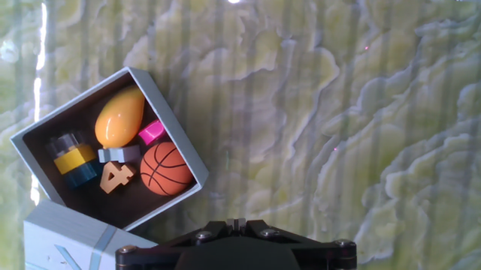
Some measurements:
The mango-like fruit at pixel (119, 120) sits thirty-eight centimetres from the camera.
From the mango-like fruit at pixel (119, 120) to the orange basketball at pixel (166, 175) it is eight centimetres.
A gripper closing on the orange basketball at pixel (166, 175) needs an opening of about five centimetres.
